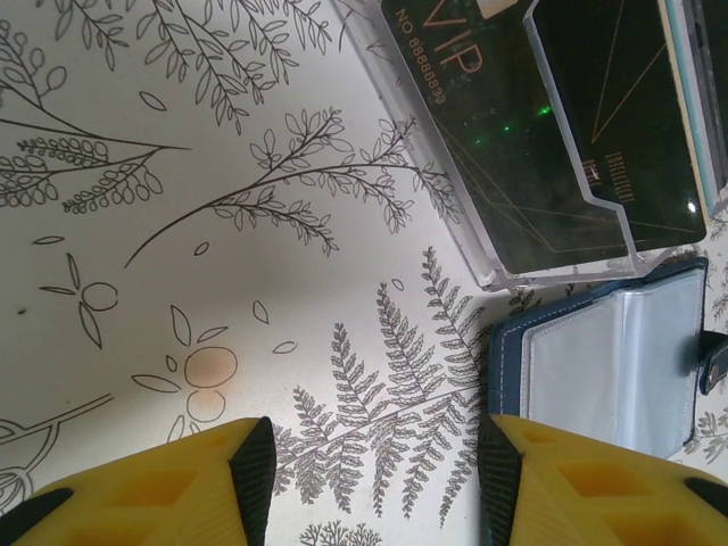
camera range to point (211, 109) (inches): 4.0
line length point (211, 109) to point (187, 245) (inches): 1.3
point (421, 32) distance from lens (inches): 4.3
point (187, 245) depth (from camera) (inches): 4.1
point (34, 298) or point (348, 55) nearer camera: point (34, 298)
